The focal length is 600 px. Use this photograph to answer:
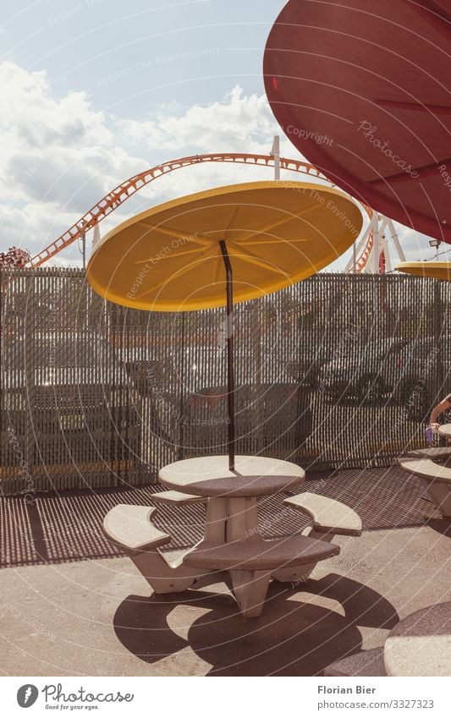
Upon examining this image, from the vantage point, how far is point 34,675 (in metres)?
3.28

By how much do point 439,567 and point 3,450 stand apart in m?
5.15

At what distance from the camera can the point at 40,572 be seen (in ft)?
16.1

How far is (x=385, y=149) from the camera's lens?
309 centimetres

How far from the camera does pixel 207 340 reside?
8.13 meters

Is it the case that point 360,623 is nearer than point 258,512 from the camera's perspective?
Yes

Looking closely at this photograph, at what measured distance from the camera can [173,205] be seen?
3.42 m

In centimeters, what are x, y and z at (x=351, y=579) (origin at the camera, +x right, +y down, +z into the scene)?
(100, 175, 475)

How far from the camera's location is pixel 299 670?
11.1 feet

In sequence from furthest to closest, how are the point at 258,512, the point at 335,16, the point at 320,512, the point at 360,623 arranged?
the point at 258,512 → the point at 320,512 → the point at 360,623 → the point at 335,16

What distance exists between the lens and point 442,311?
30.3 ft

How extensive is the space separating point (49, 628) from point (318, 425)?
17.9 ft

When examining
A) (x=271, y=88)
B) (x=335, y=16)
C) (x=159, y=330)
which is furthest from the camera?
(x=159, y=330)

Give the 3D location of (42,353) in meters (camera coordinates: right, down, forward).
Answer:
(-2.27, -0.06, 7.47)

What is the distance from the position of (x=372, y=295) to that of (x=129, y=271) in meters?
5.29

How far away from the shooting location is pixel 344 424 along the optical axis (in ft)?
28.9

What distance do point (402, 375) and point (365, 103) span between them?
677 centimetres

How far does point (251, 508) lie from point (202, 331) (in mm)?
3901

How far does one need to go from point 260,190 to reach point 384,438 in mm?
6478

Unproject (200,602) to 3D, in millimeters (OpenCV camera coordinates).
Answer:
(-181, 1802, 4438)

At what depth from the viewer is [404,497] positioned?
7.28m

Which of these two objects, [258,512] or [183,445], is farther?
[183,445]

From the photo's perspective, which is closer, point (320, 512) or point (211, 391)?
point (320, 512)
